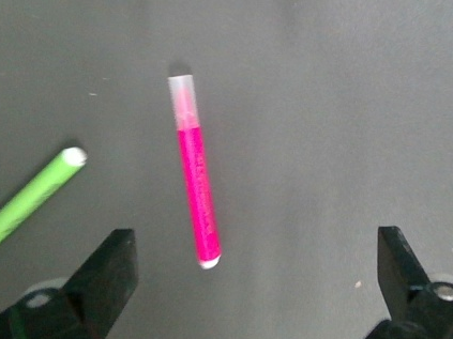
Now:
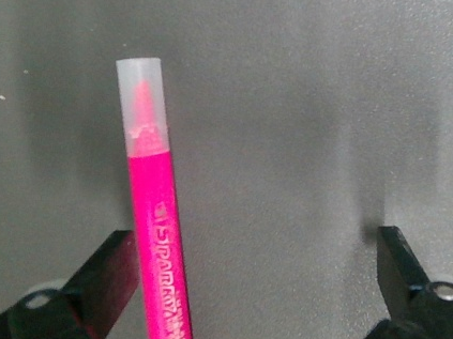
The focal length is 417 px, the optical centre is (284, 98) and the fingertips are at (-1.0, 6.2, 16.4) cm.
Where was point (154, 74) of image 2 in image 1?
[190, 84]
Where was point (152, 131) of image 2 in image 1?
[191, 113]
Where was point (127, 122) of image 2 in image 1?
[177, 111]
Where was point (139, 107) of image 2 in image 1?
[183, 100]
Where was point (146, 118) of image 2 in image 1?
[187, 106]
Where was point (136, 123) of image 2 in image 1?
[182, 111]
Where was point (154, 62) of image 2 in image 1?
[190, 77]
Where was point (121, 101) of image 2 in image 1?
[171, 96]
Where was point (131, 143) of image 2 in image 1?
[180, 122]
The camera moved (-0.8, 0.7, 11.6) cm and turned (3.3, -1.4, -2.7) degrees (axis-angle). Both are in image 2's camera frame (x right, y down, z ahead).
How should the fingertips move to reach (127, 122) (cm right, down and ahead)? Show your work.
Same point in image 1: (177, 111)
Lens distortion: small
Corrected for the turn = (177, 111) rotated by (-3.3, 1.4, 2.7) degrees = (186, 130)
Disparity in x = 186 − 127 = 59 px
Pixels from centre = 186 − 284 = -98 px
Depth = (focal length × move right − pixels from centre × move ahead) / disparity = (417 × (-0.8) − (-98) × 11.6) / 59 = (-333.6 − (-1136.8)) / 59 = 803.2 / 59 = 13.6 cm
Right of the camera = (x − centre x) × depth / focal length = (127 − 284) × 13.6 / 417 = -5.1 cm
Down from the camera = (y − centre y) × depth / focal length = (122 − 98) × 13.6 / 417 = 0.8 cm
From the fingertips = (right, down, depth) − fingertips = (-5.1, 0.8, 13.6) − (-1.0, 6.2, 16.4) = (-4.1, -5.4, -2.8) cm
Between the fingers? no
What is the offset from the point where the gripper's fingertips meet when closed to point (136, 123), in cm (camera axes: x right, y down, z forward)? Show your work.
Same point in image 1: (182, 111)
Lens distortion: small
Corrected for the turn = (182, 111) rotated by (-3.3, 1.4, 2.7) degrees = (191, 130)
Disparity in x = 191 − 136 = 55 px
Pixels from centre = 191 − 284 = -93 px
Depth = (focal length × move right − pixels from centre × move ahead) / disparity = (417 × (-0.8) − (-93) × 11.6) / 55 = (-333.6 − (-1078.8)) / 55 = 745.2 / 55 = 13.5 cm
Right of the camera = (x − centre x) × depth / focal length = (136 − 284) × 13.5 / 417 = -4.8 cm
Down from the camera = (y − centre y) × depth / focal length = (123 − 98) × 13.5 / 417 = 0.8 cm
From the fingertips = (right, down, depth) − fingertips = (-4.8, 0.8, 13.5) − (-1.0, 6.2, 16.4) = (-3.8, -5.4, -2.9) cm
Between the fingers? no
